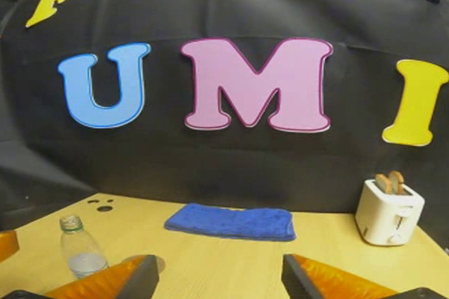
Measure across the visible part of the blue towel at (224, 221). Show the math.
Real size ≈ 34.7 cm
Edges: (170, 218), (292, 225)
Size in the image = √((292 - 170)² + (225 - 218)²) = 122 px
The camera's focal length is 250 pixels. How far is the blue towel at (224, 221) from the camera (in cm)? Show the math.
Distance = focal length × real size / size in the image = 250 × 34.7 / 122 = 71.1 cm
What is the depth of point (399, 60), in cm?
51.3
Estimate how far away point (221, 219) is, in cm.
70.7
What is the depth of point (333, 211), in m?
0.734
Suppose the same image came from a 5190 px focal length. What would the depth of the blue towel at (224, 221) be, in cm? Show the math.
Distance = focal length × real size / size in the image = 5190 × 34.7 / 122 = 1476.2 cm
